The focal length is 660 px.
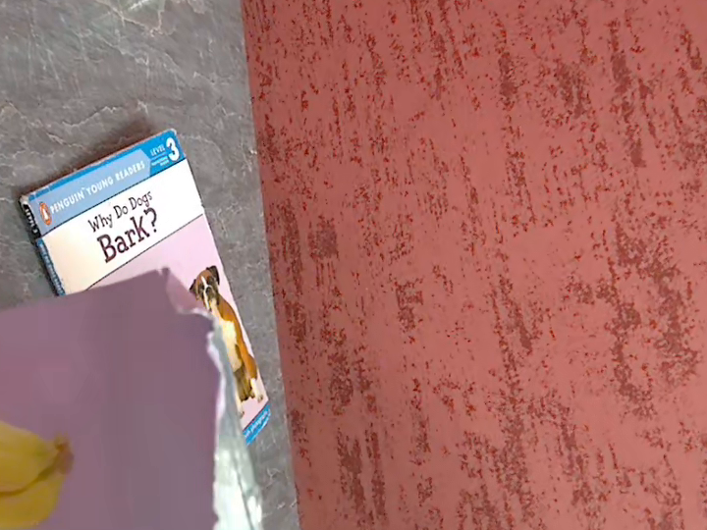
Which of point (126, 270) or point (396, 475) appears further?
point (396, 475)

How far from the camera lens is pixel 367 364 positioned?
65.2 cm

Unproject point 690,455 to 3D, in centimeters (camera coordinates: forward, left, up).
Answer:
(56.0, -23.6, -13.4)

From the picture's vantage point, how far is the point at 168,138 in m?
0.459

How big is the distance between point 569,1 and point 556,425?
332 mm

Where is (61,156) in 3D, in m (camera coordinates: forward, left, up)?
(0.388, 0.183, 0.064)

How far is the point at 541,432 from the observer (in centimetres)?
59.5

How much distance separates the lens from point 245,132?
2.061ft

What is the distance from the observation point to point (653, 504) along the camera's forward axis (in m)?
0.563

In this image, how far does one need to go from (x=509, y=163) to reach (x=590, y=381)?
0.598ft

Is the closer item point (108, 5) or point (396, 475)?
point (108, 5)

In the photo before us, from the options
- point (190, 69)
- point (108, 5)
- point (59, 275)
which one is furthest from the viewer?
point (190, 69)

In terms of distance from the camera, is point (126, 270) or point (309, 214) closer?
point (126, 270)

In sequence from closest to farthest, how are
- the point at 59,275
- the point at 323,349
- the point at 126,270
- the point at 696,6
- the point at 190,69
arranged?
the point at 59,275 < the point at 126,270 < the point at 190,69 < the point at 696,6 < the point at 323,349

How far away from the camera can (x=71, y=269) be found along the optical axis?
36.9 cm

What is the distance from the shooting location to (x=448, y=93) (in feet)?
2.153

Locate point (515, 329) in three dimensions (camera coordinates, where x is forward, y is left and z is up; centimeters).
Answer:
(61.1, -12.6, -5.3)

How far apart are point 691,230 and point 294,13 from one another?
16.23 inches

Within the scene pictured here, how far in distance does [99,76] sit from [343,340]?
337mm

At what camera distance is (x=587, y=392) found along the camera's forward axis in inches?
23.12

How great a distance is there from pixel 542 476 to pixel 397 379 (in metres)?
0.137

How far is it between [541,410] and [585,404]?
0.032m

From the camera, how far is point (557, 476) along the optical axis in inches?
23.10
